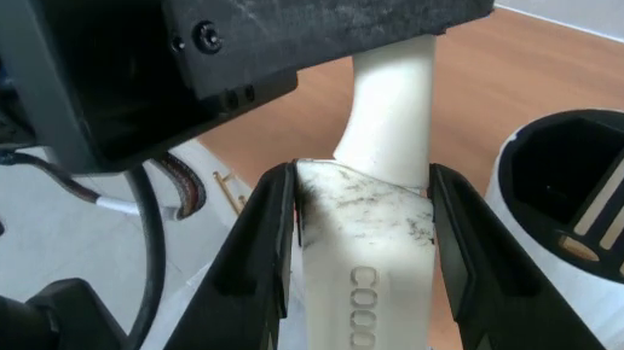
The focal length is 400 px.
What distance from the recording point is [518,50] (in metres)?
0.701

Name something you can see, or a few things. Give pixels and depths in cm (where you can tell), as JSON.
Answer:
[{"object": "white utensil holder", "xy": [589, 309], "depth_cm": 21.9}, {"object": "small brass-coloured handle", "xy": [226, 193]}]

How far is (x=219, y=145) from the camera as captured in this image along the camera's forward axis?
0.674 m

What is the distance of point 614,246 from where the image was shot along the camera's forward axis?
0.227 m

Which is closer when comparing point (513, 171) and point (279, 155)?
point (513, 171)

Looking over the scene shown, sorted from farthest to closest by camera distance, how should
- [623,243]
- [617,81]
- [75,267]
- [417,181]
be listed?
[75,267] → [617,81] → [623,243] → [417,181]

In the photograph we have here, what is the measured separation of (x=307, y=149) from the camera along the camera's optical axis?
0.620 meters

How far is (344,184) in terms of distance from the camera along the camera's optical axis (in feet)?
0.437

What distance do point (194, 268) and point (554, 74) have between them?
45.78 inches

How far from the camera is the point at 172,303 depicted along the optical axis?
4.286 ft

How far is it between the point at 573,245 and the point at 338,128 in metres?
0.440

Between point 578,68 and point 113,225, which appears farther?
point 113,225

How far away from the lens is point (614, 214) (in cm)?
24.2

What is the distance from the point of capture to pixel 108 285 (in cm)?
117.3

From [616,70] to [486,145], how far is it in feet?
0.918

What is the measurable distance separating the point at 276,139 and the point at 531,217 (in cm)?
45.9

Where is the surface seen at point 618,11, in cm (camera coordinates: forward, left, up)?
(60.5, -48.8, 26.1)

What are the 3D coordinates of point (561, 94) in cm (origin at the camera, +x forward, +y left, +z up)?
(60.1, -39.3, 12.7)
